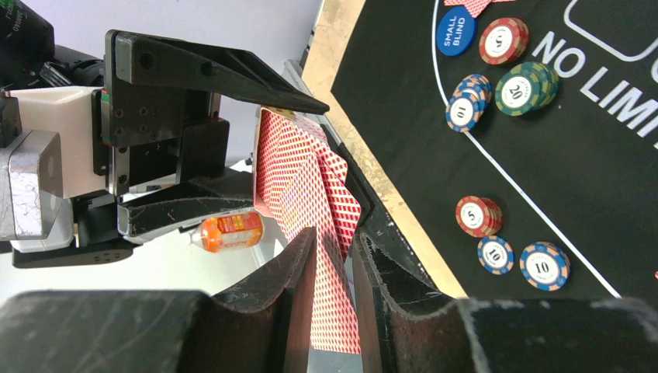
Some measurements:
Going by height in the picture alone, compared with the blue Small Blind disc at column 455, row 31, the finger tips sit lower.
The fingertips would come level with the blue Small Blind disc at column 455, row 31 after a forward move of 28.2 centimeters.
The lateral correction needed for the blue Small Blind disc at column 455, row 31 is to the right.
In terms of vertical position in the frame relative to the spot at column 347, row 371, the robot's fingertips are further up.
